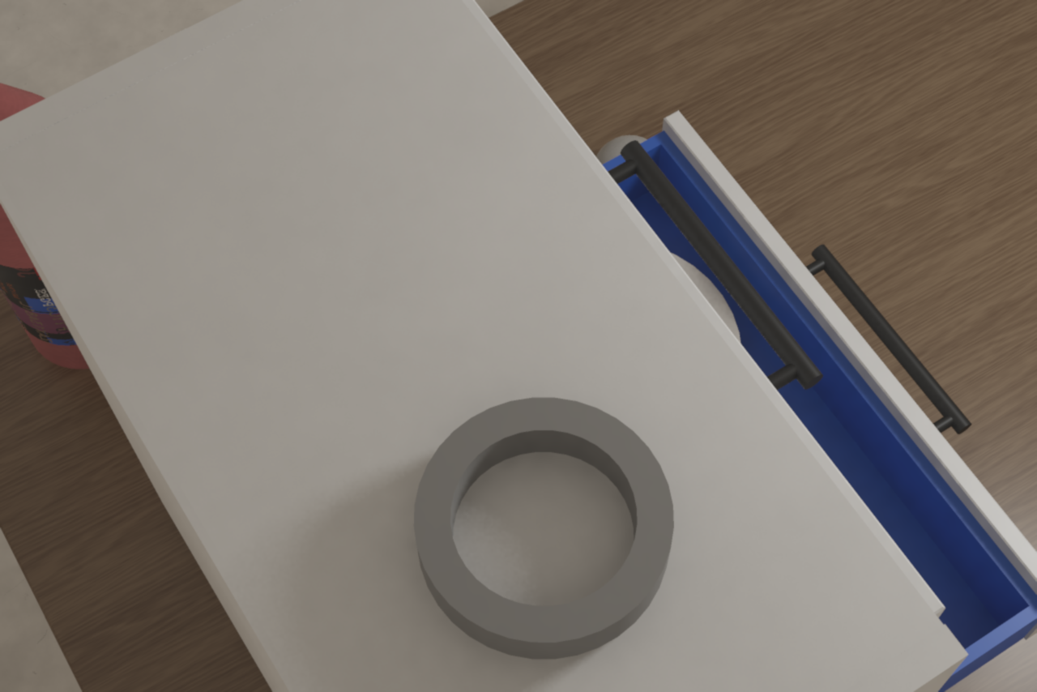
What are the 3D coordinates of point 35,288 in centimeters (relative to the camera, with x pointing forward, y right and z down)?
(115.1, -32.4, -3.9)

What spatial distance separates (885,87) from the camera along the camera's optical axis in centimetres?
137.1

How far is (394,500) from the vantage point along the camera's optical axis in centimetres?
72.7

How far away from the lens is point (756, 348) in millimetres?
1151

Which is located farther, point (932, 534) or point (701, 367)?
point (932, 534)

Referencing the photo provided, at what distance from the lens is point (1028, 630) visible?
1.040 metres

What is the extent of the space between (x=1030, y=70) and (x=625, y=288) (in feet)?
2.405

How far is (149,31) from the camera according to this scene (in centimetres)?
215.5

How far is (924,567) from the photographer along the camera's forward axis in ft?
3.552

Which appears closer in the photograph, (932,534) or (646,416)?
(646,416)

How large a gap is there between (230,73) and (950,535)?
0.532m

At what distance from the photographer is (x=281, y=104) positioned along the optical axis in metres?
0.815

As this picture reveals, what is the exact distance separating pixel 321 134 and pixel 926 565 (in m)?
0.505

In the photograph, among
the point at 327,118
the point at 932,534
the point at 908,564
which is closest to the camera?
the point at 908,564

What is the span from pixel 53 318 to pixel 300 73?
44.4 centimetres

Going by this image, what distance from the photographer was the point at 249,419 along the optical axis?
744mm

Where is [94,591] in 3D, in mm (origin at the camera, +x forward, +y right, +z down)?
(1191, -294, 170)

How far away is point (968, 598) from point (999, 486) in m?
0.169

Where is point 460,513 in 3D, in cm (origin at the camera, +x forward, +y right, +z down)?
(72.4, -2.4, 7.1)

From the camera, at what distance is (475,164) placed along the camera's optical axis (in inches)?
31.48

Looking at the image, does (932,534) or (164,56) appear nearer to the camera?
(164,56)

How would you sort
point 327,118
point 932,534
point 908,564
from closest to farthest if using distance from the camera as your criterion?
point 908,564
point 327,118
point 932,534

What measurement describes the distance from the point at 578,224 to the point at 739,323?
15.55 inches
